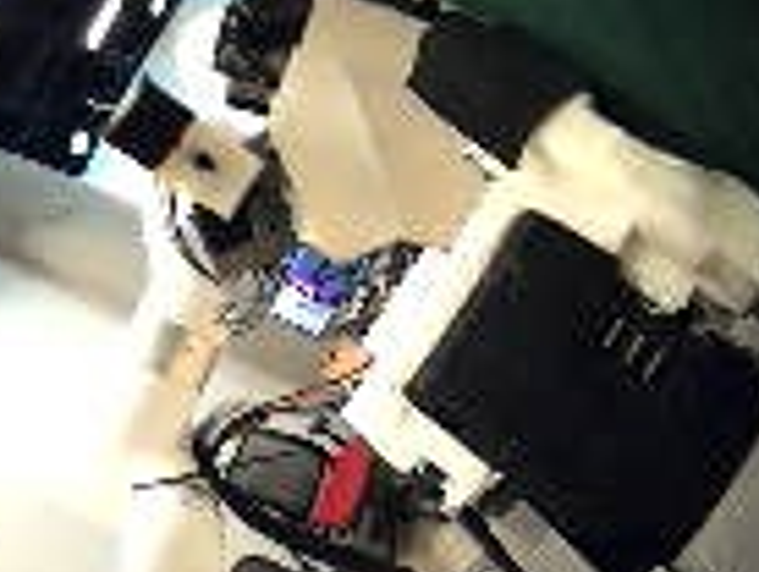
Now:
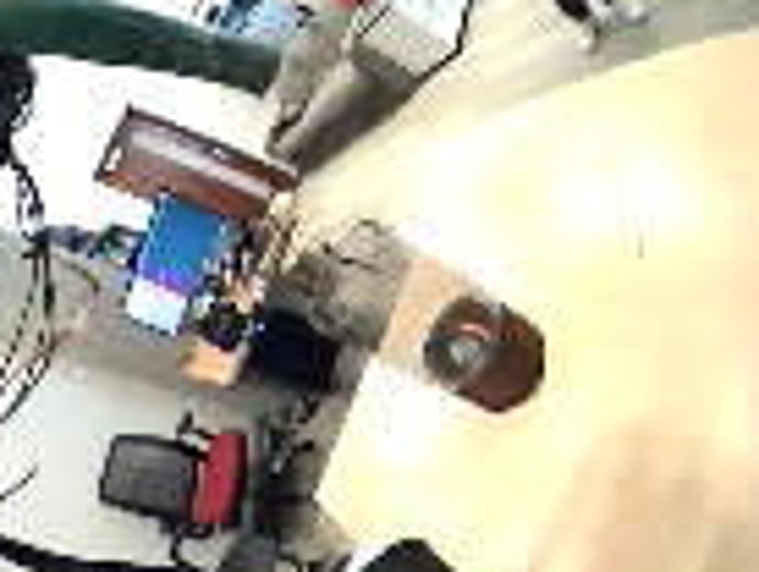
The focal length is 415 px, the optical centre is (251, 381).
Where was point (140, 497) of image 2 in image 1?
[264, 489]
